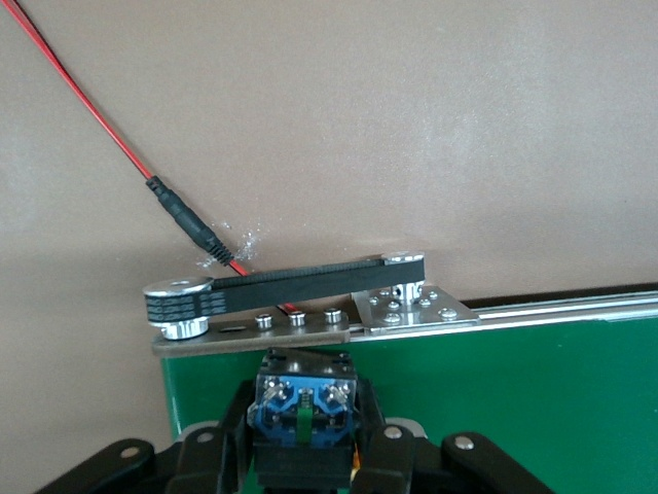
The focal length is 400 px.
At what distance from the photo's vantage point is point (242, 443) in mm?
131

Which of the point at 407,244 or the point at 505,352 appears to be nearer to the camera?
the point at 505,352

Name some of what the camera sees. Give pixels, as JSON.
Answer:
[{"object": "red wire", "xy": [100, 116]}]

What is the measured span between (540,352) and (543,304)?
0.035m

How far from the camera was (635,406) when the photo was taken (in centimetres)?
17.0

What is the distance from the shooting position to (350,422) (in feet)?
0.425

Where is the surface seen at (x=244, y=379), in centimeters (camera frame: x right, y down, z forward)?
(-3.6, 5.2, 16.1)

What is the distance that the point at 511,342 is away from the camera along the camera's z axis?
164 millimetres

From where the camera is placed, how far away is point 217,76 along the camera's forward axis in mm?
207

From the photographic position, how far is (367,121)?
0.705 ft

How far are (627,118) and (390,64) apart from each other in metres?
0.138

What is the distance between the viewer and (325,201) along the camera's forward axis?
0.220m

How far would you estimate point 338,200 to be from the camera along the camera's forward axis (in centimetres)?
22.0

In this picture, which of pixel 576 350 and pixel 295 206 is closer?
pixel 576 350

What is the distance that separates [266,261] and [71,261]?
10.7 centimetres

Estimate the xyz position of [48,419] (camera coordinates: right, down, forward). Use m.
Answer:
(-0.164, 0.097, 0.229)

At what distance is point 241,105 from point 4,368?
198mm
